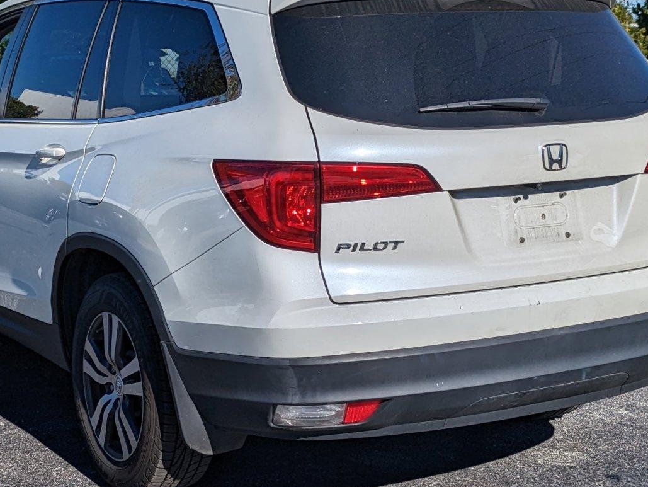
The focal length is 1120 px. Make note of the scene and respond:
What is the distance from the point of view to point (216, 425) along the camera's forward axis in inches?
132

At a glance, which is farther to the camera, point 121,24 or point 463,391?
point 121,24

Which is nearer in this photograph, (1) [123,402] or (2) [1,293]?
(1) [123,402]

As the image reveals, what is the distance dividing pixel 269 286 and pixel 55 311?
133cm

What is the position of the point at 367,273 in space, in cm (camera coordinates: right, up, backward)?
(12, -8, -312)

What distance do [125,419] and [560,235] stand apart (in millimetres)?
1551

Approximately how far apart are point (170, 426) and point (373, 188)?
106 cm

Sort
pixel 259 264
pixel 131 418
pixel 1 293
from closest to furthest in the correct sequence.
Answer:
pixel 259 264, pixel 131 418, pixel 1 293

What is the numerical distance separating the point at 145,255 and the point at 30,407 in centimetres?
176

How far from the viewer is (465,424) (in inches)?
131

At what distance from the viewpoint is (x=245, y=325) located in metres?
3.14

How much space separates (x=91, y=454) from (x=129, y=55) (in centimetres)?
142

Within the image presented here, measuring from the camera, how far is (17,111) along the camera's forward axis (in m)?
4.51

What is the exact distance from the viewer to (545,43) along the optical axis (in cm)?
352

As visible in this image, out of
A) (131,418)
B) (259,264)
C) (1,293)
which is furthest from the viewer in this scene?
(1,293)

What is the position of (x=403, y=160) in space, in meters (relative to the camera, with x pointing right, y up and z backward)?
(0.22, 0.23, -3.13)

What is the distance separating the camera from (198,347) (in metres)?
3.28

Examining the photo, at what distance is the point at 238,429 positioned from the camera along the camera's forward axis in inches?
130

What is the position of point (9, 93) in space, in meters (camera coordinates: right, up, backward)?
(-1.31, 0.63, -4.62)

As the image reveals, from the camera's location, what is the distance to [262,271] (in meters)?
3.10

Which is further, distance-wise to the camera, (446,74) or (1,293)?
(1,293)

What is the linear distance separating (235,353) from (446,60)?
1.06m

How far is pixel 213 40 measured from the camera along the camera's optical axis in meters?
3.51
